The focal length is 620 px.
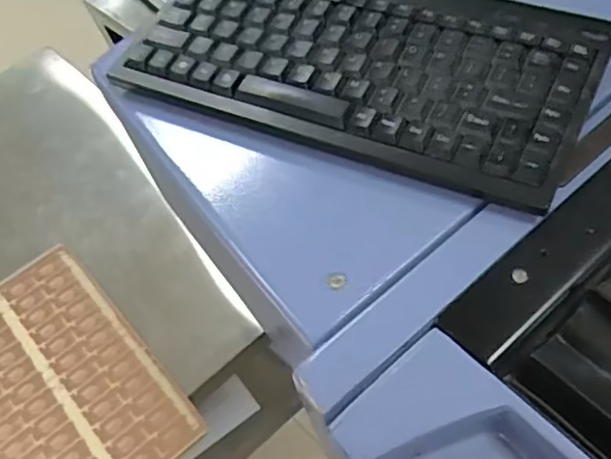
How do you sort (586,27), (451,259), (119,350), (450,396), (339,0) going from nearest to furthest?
(450,396), (451,259), (586,27), (339,0), (119,350)

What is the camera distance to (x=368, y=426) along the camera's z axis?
0.283 meters

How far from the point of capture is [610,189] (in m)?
0.332

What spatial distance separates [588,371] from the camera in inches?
11.78

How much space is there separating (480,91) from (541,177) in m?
0.069

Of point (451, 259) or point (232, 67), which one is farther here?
point (232, 67)

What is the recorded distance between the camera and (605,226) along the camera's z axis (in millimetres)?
319

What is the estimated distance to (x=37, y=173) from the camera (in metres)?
0.843

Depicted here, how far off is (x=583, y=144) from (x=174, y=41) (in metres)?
0.270

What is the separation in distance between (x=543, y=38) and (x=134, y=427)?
487 mm

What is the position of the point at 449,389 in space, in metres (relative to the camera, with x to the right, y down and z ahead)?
(0.070, 0.078, 0.287)

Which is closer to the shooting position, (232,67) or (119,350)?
(232,67)

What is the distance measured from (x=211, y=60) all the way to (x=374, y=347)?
22.2 centimetres

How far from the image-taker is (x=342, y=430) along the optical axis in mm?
282

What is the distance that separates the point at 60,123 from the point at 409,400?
75.9cm

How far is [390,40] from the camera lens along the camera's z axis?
0.398 meters

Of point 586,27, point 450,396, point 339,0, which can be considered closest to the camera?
point 450,396

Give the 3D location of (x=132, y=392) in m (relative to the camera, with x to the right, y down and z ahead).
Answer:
(-0.167, 0.162, 0.619)

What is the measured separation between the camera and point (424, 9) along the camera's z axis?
15.97 inches

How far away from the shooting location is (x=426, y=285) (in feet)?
1.053

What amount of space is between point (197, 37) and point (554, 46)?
0.749 feet

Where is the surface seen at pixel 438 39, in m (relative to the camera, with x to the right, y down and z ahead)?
(0.084, -0.118, 0.391)

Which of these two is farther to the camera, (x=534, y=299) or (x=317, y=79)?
(x=317, y=79)
